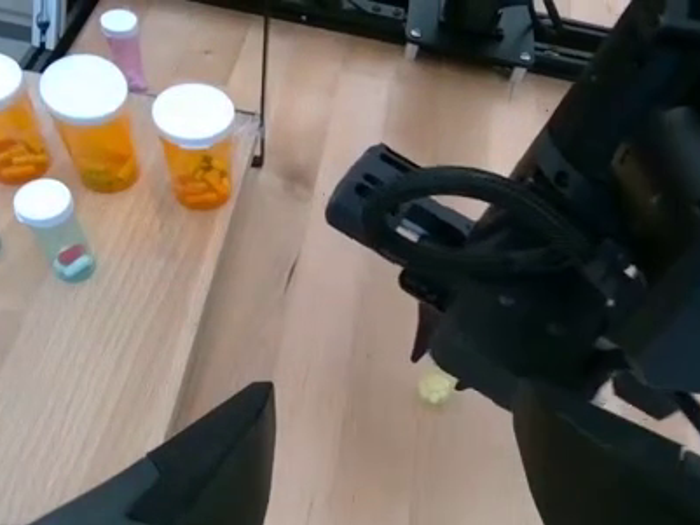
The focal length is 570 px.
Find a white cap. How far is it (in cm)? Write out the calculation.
Pixel: (191, 110)
Edges: (152, 115), (234, 115)
Size in the image = 234 − 152 = 82 px
Real size ≈ 4.5 cm
Depth = focal length × real size / size in the image = 570 × 4.5 / 82 = 31.3 cm
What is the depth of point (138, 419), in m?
0.29
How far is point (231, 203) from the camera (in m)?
0.38
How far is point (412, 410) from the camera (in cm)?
36.6
